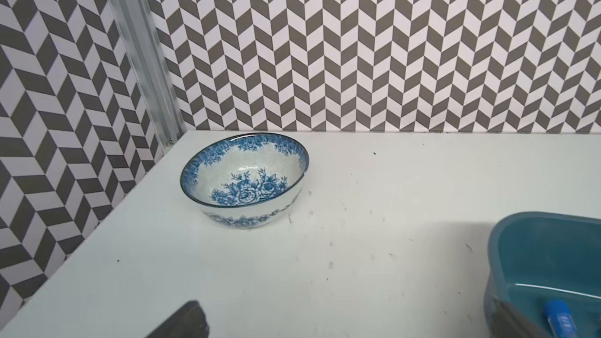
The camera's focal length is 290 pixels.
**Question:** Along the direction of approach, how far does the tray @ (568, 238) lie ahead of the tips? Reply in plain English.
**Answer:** The tray @ (568, 238) lies ahead of the gripper tips, along the gripper axis, by 10.7 centimetres.

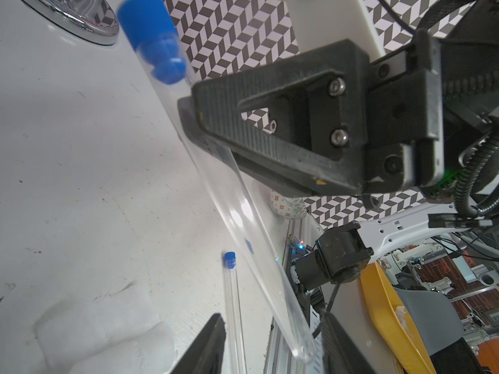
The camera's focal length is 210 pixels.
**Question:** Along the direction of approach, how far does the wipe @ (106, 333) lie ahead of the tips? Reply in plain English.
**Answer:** The wipe @ (106, 333) lies ahead of the gripper tips, along the gripper axis, by 4.4 centimetres.

